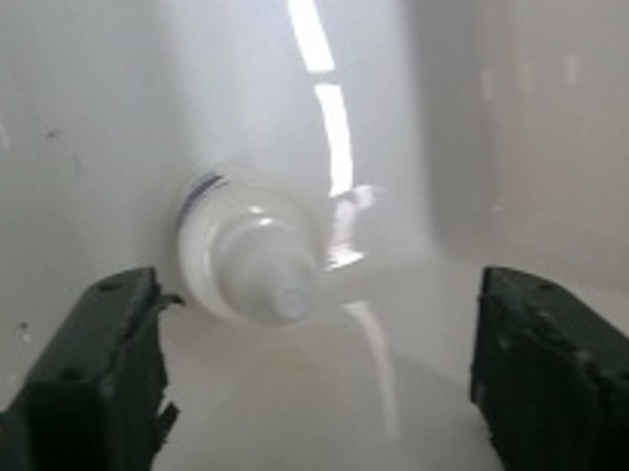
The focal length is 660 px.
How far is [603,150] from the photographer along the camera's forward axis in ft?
0.564

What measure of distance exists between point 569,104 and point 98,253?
132 millimetres

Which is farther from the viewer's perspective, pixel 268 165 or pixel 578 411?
pixel 268 165

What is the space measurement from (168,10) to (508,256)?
0.386 feet

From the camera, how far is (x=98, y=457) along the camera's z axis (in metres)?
0.070

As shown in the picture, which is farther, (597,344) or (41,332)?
(41,332)

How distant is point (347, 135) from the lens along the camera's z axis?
0.190 metres

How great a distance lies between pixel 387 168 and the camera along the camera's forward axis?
0.637 ft

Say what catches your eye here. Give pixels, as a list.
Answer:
- small white bottle (241, 247)

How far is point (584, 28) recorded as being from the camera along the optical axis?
6.88 inches

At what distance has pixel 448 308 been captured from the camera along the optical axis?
0.613 feet

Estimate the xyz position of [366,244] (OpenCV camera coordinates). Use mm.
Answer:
(15, 3, 195)

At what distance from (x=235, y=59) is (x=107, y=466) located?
13.1 cm

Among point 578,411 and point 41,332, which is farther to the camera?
point 41,332

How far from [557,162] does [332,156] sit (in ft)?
0.199

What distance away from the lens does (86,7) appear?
0.554ft

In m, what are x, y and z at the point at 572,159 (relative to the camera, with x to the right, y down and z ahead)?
(0.067, -0.020, 0.181)

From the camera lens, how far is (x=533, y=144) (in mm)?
192
